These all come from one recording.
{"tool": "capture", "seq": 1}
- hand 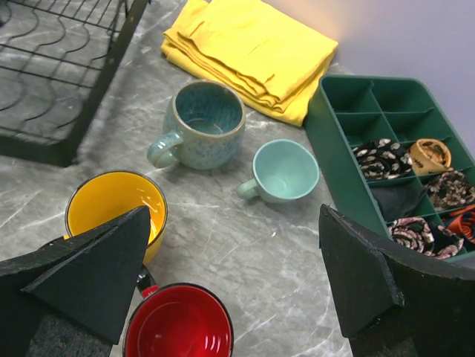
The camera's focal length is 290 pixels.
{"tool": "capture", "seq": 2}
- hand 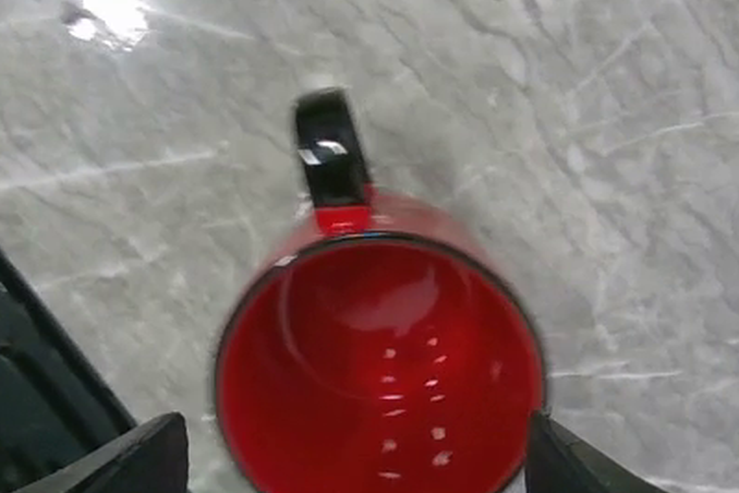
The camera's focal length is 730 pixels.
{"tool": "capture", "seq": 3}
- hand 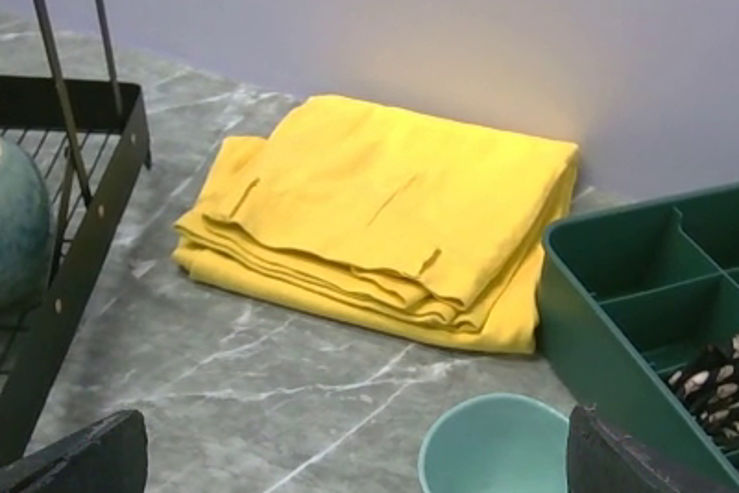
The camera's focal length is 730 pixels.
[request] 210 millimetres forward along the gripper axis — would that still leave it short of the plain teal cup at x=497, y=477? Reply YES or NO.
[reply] NO
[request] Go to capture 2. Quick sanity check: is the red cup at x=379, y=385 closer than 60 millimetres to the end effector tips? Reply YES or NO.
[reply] NO
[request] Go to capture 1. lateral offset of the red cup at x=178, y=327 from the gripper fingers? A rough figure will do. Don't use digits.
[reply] Left by sixty-three millimetres
